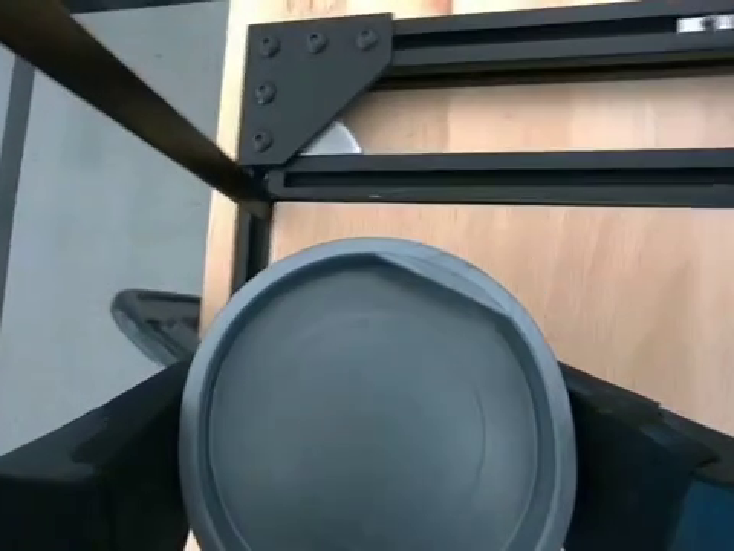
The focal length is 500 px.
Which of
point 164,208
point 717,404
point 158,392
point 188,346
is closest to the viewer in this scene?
point 158,392

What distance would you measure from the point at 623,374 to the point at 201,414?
0.131 metres

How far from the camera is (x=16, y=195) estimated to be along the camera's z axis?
4.226ft

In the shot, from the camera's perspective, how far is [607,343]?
159 mm

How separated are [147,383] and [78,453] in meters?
0.023

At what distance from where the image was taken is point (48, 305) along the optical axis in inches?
48.29

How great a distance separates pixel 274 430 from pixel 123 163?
133.6cm

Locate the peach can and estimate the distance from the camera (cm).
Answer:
(378, 414), 8.8 cm

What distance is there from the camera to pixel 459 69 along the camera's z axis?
20.7cm

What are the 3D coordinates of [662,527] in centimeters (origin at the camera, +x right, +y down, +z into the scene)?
(3.9, 3.3, 6.9)

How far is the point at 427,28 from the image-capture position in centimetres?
20.7

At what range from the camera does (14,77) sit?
4.353 ft

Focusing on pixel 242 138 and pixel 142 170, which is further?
pixel 142 170

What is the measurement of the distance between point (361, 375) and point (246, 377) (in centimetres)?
2.0

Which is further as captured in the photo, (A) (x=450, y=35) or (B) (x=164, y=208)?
(B) (x=164, y=208)

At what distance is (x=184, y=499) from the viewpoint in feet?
0.252

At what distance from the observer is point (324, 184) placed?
0.644ft

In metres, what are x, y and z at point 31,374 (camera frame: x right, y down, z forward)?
(-0.878, 0.258, 1.215)
